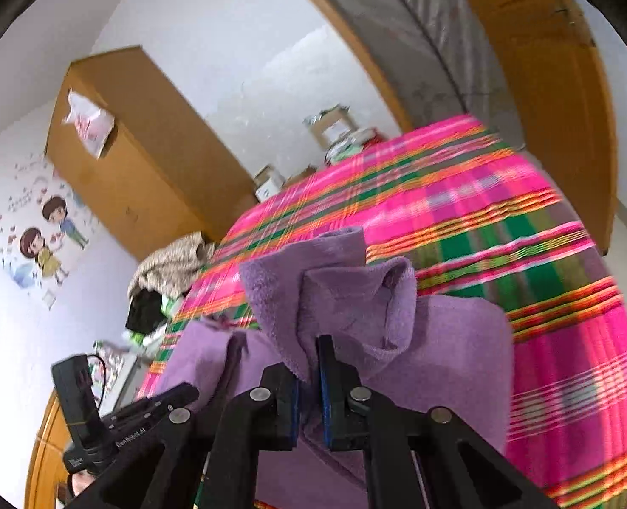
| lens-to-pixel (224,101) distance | 4.3 feet |
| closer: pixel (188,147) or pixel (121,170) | pixel (121,170) |
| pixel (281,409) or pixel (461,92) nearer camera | pixel (281,409) |
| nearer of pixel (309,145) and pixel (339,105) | pixel (339,105) |
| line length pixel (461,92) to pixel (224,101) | 4.8 feet |
